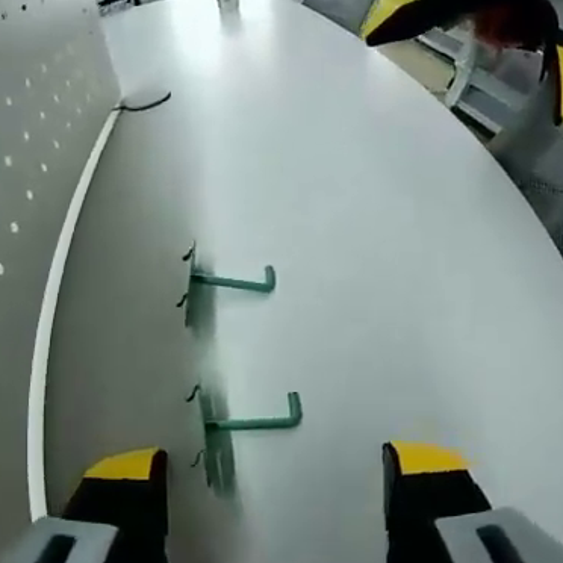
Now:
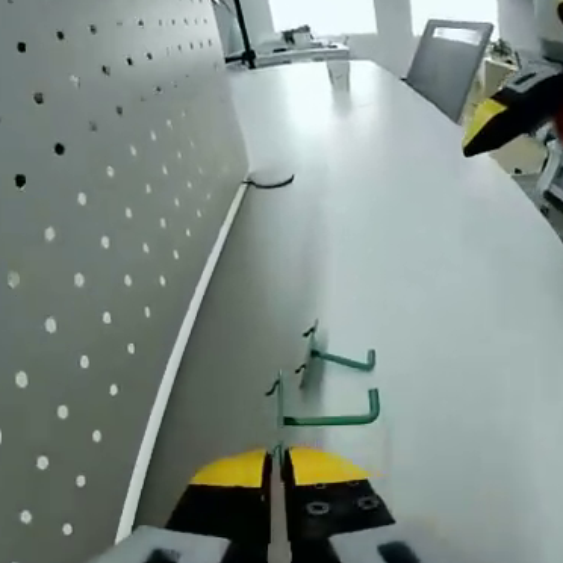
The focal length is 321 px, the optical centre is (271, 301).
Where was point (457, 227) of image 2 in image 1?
[356, 131]
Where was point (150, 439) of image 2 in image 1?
[41, 416]
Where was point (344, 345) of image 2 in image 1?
[233, 267]
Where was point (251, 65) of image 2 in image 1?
[137, 2]
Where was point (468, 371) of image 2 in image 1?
[385, 281]
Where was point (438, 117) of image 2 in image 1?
[338, 33]
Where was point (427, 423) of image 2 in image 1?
[346, 344]
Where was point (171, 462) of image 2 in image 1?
[68, 438]
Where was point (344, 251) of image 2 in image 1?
[227, 164]
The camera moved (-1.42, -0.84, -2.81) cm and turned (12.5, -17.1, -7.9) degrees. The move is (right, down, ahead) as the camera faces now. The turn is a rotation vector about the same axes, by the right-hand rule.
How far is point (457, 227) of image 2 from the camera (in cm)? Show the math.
In image 1: (356, 131)
Lens distortion: too large to triangulate
Estimated depth: about 26.0 cm
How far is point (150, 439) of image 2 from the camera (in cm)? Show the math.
In image 1: (41, 416)
Lens distortion: too large to triangulate
Estimated depth: about 17.0 cm
